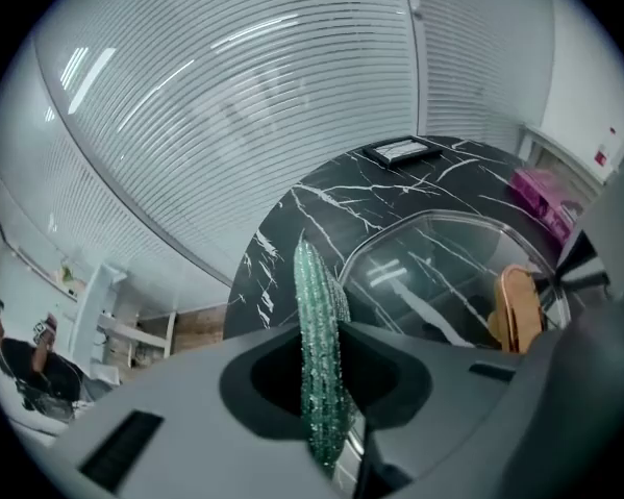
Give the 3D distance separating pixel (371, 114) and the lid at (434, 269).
I get 0.46 m.
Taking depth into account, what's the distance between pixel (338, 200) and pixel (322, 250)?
I get 0.10 m.
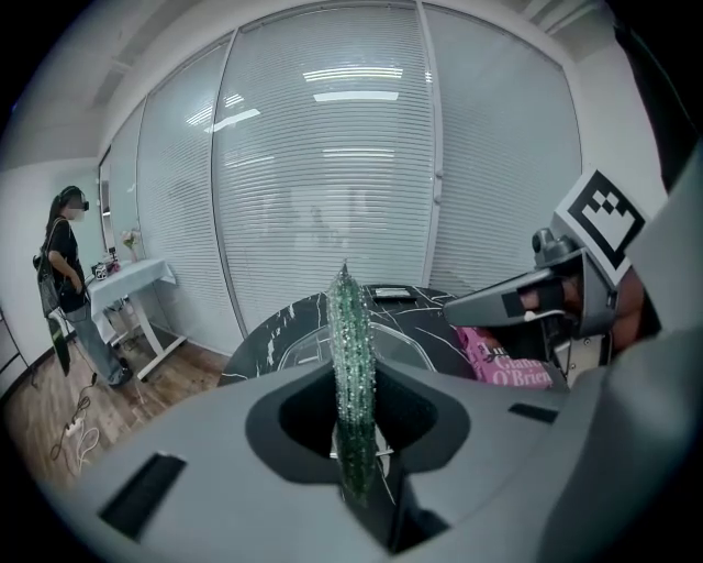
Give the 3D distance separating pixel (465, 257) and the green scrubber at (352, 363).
I get 0.80 m.
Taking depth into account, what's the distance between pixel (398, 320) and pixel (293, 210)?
I get 0.62 m.
